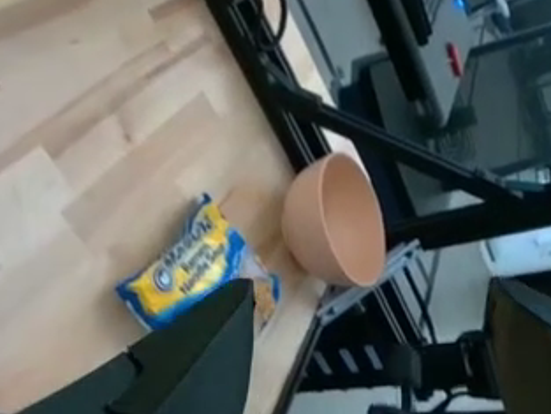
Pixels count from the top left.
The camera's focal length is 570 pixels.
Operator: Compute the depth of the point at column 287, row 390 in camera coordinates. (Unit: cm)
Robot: Approx. 57.2 centimetres.
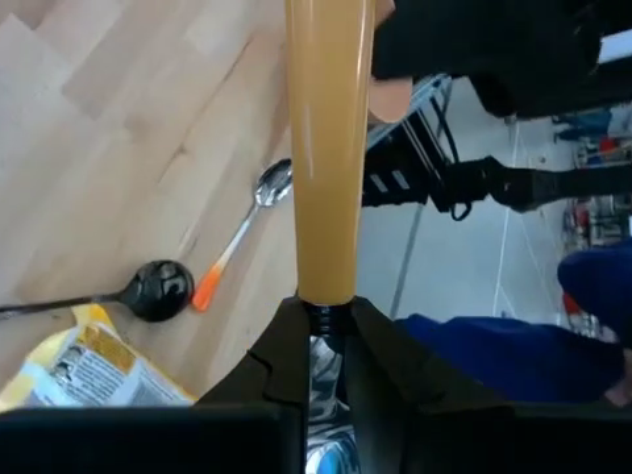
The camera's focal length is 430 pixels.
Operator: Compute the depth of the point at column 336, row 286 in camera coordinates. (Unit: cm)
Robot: Approx. 9.7 centimetres.
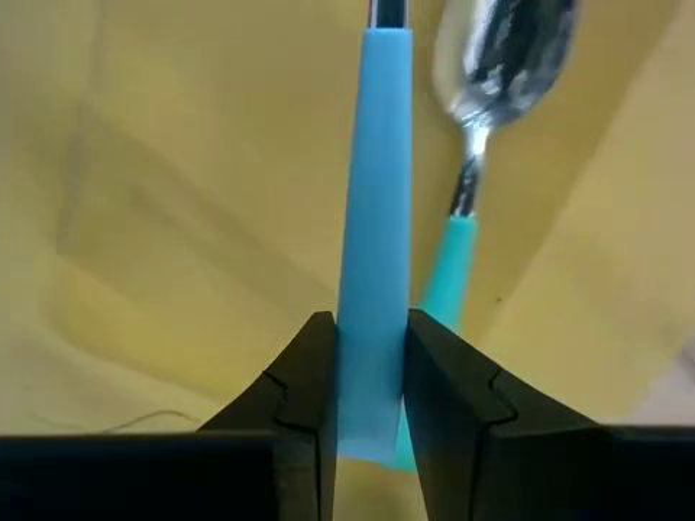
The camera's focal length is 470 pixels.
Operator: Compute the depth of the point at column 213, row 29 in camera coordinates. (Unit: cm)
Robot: Approx. 14.9 centimetres.
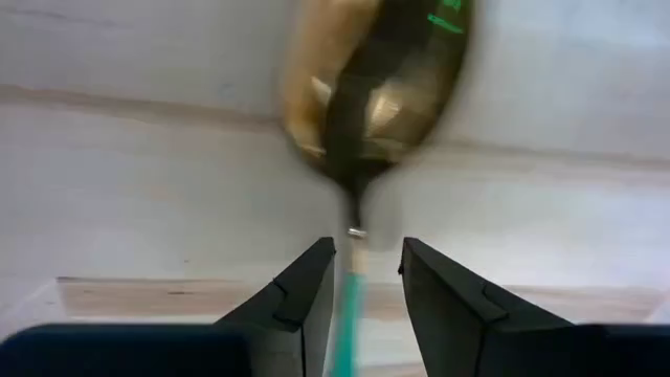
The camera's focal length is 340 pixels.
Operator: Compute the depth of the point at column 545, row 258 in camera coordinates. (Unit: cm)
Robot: Approx. 12.5 centimetres.
